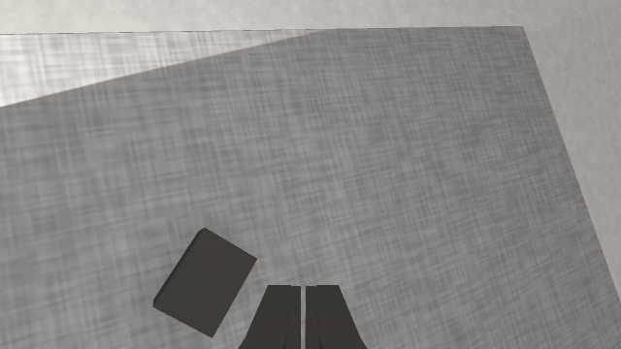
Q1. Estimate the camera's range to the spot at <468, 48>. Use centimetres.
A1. about 53cm

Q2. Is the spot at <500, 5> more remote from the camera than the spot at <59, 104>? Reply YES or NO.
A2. YES

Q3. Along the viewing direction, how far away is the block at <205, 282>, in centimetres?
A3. about 28cm

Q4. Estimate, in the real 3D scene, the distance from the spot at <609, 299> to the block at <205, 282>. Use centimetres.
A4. about 60cm

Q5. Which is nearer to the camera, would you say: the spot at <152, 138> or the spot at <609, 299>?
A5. the spot at <152, 138>

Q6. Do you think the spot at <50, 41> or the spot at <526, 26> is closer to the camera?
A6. the spot at <50, 41>

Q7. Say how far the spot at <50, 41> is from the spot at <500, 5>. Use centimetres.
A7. about 240cm

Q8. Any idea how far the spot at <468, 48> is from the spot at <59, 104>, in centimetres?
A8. about 52cm

